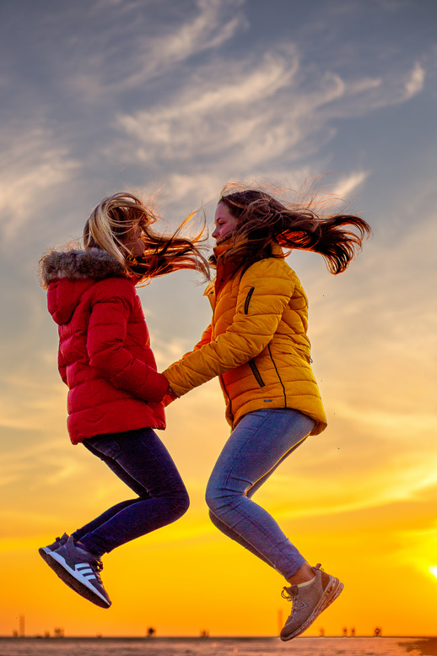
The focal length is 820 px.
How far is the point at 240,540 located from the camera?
4537 millimetres

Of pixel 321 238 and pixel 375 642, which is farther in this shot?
pixel 375 642

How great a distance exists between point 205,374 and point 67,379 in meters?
0.85

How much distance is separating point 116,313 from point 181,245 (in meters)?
0.78

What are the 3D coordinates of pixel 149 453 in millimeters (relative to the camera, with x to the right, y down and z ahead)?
(-396, 725, 4699)

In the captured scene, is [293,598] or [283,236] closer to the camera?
[293,598]

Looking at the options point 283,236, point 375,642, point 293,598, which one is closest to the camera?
point 293,598

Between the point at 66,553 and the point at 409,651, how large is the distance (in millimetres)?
5680

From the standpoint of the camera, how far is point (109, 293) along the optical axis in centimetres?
463

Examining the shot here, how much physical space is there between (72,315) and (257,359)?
1112mm

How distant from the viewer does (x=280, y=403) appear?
457cm

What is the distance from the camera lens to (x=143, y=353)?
15.8 feet

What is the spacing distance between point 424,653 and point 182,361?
17.6 feet

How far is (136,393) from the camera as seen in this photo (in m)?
4.65

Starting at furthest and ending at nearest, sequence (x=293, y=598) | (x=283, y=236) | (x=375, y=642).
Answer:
(x=375, y=642), (x=283, y=236), (x=293, y=598)

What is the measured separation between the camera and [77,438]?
15.4 feet

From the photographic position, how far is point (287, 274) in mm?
4871

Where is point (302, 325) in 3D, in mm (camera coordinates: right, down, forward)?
(501, -14, 4928)

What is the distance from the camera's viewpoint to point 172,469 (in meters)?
4.80

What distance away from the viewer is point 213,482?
453 cm

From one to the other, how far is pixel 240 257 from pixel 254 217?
270mm

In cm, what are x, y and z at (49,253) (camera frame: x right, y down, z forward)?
(-102, -45, 492)

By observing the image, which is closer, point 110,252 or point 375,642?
point 110,252
